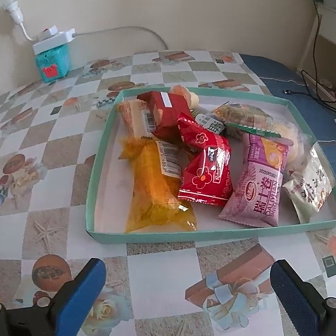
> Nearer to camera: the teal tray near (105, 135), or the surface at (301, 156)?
The surface at (301, 156) is closer to the camera.
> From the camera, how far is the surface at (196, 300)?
It's roughly 5.6in from the lens.
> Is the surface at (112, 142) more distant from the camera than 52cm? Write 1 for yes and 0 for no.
0
